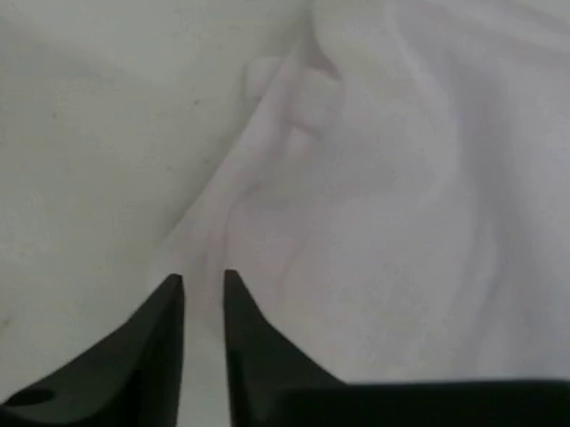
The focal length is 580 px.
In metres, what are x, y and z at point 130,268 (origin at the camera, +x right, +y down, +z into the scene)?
(-0.066, 0.024, 0.242)

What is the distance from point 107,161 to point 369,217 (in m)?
0.112

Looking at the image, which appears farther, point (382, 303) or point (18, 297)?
point (18, 297)

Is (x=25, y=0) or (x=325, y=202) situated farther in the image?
(x=25, y=0)

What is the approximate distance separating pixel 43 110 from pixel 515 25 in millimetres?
194

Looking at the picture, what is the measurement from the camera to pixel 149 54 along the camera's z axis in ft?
0.778

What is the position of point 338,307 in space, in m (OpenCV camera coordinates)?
(0.020, 0.037, 0.227)

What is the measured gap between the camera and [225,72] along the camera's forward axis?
23.2 cm

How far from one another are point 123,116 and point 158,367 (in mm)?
169

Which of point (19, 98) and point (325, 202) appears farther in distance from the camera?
point (19, 98)

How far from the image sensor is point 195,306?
237 mm

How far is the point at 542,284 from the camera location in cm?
21.4

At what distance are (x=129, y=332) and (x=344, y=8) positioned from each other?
0.165 m

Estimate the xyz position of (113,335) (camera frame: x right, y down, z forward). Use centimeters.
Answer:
(-3.1, 2.2, 10.0)

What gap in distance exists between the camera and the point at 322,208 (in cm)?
22.6

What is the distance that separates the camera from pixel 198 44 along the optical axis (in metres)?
0.233

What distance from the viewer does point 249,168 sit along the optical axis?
231 millimetres

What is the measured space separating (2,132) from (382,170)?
0.557 feet

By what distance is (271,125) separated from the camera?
22.9cm

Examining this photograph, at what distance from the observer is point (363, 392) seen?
0.034 m

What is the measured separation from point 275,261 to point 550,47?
125 millimetres
